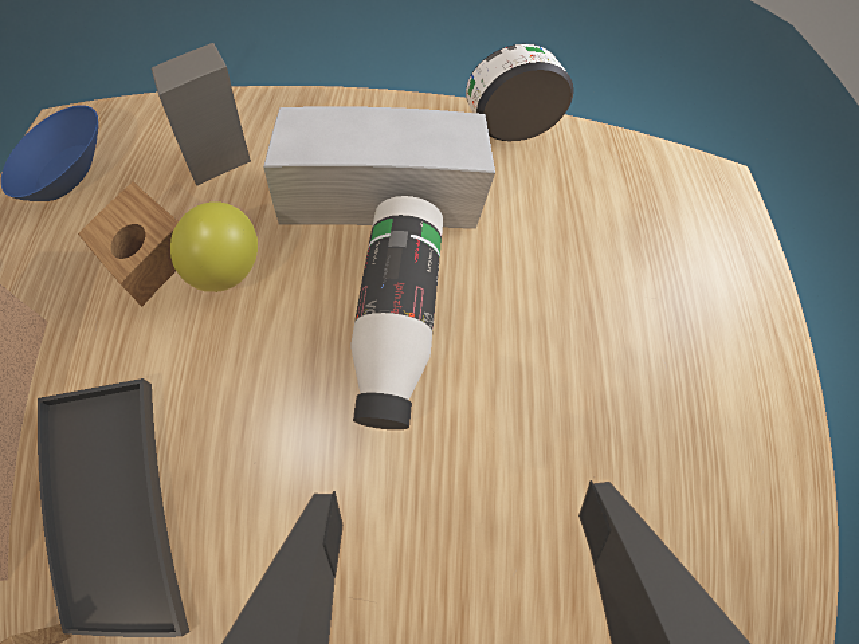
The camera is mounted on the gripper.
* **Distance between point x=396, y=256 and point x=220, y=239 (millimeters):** 102 millimeters
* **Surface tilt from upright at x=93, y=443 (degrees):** 90°
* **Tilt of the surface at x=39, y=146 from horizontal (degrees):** 57°
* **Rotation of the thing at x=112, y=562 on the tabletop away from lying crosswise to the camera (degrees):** 75°
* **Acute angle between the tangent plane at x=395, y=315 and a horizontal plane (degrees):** 1°
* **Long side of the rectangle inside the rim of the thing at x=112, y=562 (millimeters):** 148 millimeters
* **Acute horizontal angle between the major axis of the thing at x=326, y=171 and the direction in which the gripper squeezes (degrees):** 1°
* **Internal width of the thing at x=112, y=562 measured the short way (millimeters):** 84 millimeters
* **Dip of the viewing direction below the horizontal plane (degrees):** 65°
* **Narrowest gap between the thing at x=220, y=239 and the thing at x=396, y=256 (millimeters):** 69 millimeters
